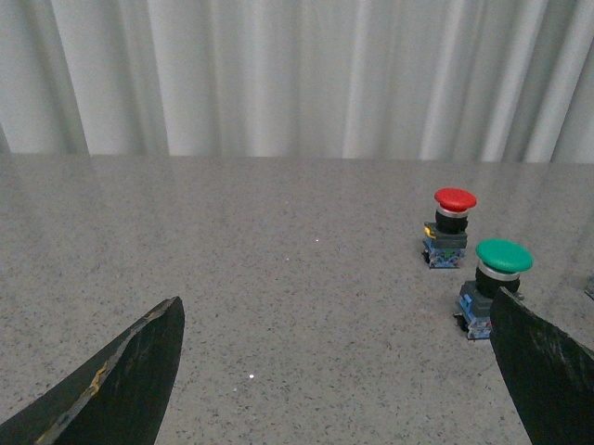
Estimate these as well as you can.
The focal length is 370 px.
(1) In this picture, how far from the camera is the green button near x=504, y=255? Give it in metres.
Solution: 0.27 m.
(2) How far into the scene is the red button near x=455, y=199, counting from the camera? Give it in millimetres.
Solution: 347 mm.
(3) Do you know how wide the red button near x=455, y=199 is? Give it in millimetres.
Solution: 36 mm.
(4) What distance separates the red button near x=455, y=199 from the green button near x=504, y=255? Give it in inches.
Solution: 4 in.
